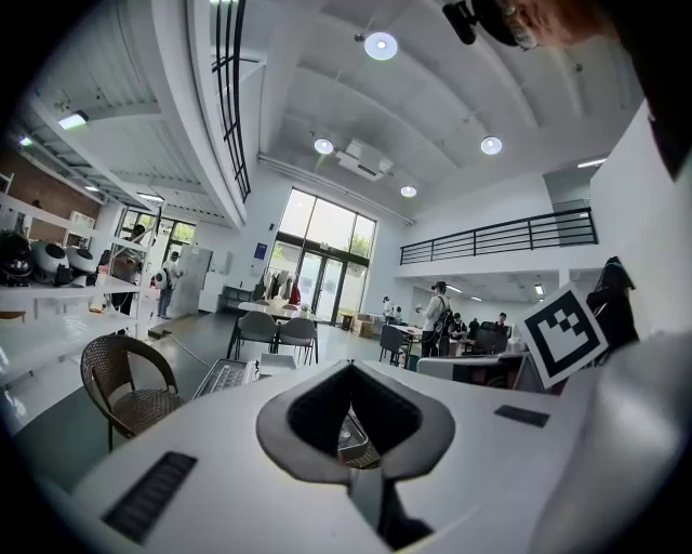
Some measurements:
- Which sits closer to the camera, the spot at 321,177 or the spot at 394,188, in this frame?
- the spot at 321,177
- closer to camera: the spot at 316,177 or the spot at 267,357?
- the spot at 267,357
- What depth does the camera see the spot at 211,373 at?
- about 0.58 metres
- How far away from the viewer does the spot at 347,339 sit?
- about 4.23 metres
